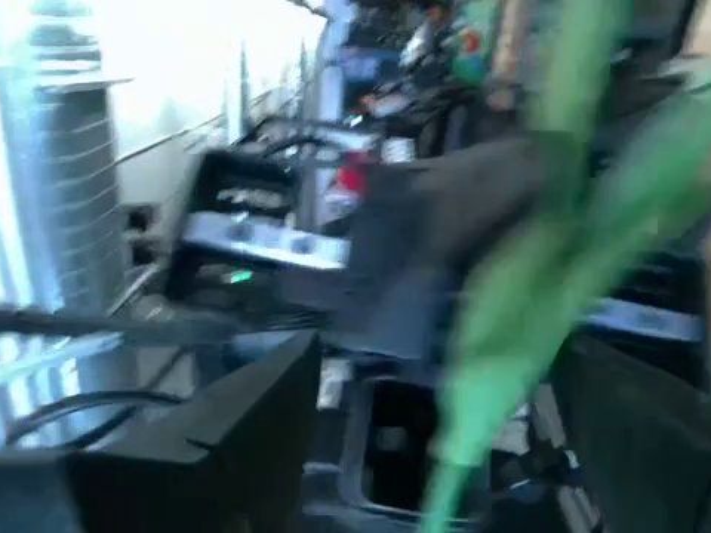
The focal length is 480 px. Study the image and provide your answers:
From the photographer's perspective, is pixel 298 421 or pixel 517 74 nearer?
pixel 298 421

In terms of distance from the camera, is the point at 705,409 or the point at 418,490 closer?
the point at 705,409

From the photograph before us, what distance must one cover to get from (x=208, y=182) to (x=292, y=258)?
0.04m

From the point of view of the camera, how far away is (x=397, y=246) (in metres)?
0.13

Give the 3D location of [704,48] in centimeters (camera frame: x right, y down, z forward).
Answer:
(48.6, -30.5, 61.9)

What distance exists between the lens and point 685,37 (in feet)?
2.17

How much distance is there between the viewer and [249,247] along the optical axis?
0.16 m

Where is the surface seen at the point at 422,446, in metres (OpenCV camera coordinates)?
(0.022, 0.058, 0.154)

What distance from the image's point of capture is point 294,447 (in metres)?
0.08

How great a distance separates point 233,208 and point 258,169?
0.055ft

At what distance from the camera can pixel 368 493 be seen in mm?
150

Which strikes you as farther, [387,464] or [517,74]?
[517,74]

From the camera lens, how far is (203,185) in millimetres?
163

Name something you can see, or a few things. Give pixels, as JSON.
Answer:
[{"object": "green stem", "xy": [508, 333]}]

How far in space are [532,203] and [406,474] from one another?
0.10 metres

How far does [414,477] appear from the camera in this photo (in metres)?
0.15

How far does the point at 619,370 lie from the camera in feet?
0.26

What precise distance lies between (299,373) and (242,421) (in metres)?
0.02
